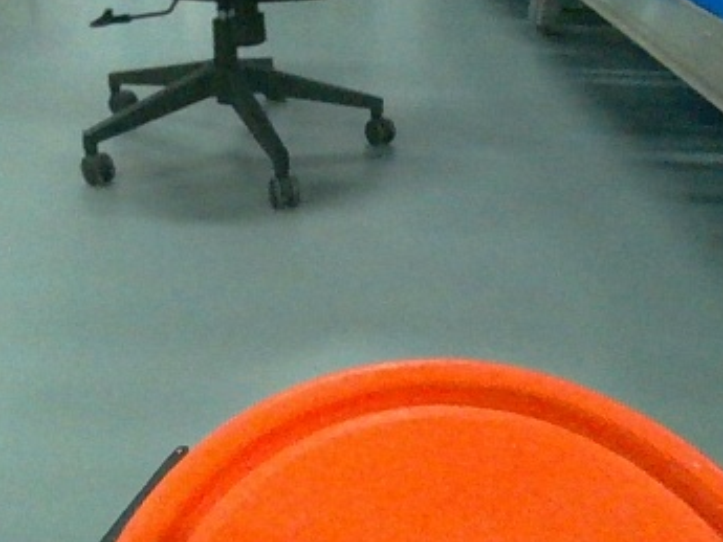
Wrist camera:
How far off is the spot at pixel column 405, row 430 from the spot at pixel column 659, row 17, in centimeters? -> My estimate is 150 cm.
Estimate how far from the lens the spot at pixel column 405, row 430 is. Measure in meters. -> It's 0.08 m away.
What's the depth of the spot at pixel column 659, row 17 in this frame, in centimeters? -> 143 cm.
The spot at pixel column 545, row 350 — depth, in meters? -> Depth: 1.16 m.
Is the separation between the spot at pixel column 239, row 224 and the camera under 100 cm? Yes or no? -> no
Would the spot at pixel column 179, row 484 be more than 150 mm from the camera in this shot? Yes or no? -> no
